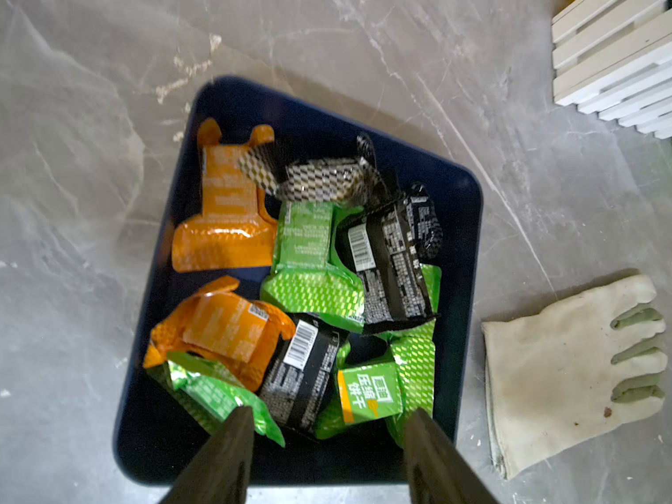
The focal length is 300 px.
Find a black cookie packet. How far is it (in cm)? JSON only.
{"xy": [296, 381], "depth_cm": 19.1}
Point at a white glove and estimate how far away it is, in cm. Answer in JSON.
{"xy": [555, 377], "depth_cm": 28.0}
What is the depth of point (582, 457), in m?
0.30
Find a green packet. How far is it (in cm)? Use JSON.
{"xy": [199, 381], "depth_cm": 15.0}
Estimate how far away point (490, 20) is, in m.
0.29
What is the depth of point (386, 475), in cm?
17.0
